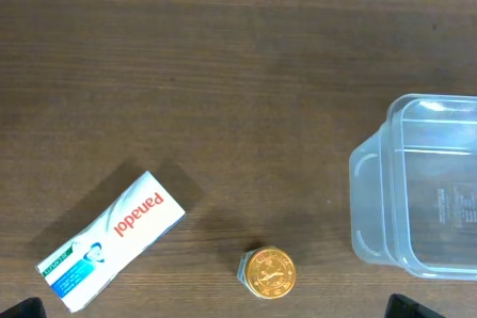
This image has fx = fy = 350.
Down or up in the picture: which way must the container located at (456,165) go to end up at the small jar located at (266,273)?
down
With respect to the white Panadol box located at (83,265), does the container located at (456,165) appear down or up in the frame?
up
Given a maximum jaw aperture of 1.1 inches, is the white Panadol box located at (83,265) too wide to be grasped between the jaws? Reply YES or NO.
YES
In this image, would the small jar located at (266,273) be right or left of the white Panadol box located at (83,265)?
right
